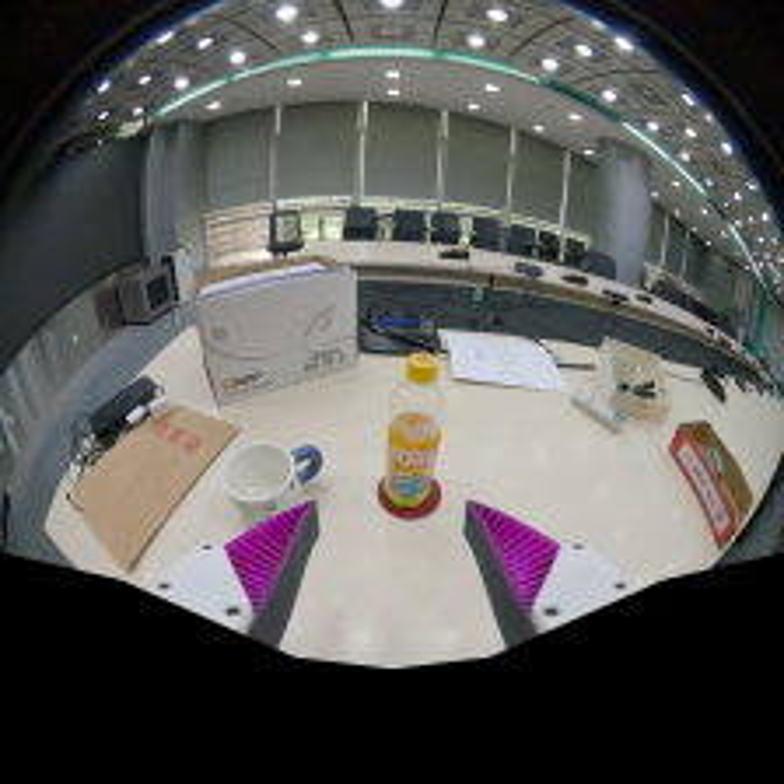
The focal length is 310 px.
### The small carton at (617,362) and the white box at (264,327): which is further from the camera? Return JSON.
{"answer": "small carton"}

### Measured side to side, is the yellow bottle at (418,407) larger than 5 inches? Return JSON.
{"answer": false}

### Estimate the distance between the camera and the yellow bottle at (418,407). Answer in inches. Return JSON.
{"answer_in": 11.5}

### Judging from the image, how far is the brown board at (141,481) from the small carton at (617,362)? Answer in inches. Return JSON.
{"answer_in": 41.8}

